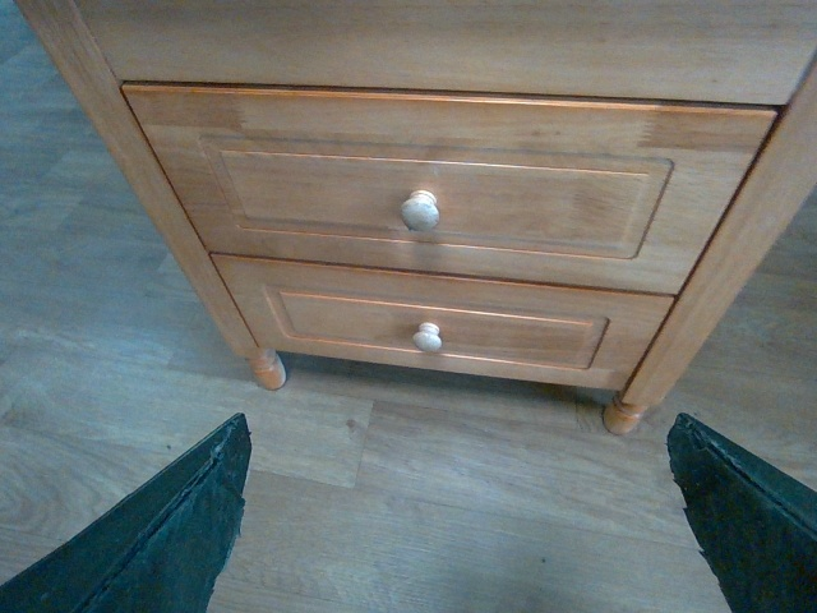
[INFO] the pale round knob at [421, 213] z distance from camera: 32 cm
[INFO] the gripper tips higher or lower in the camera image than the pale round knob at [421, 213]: lower
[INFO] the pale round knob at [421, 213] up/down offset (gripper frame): down 4 cm
